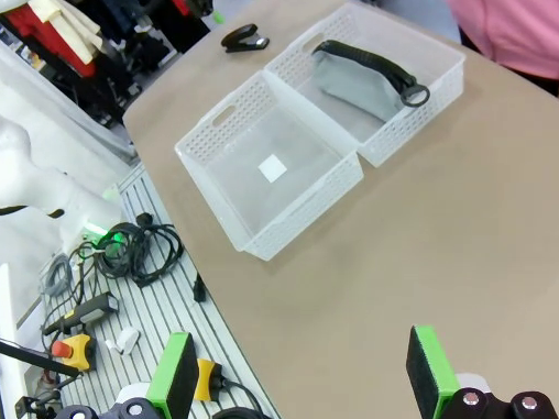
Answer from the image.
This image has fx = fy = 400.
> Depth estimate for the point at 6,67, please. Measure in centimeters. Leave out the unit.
150.9
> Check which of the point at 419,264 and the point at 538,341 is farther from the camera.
point at 419,264
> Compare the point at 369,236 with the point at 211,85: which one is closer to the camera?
point at 369,236
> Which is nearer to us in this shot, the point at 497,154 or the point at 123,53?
point at 497,154
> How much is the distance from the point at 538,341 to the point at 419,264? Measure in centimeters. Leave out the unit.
17.9
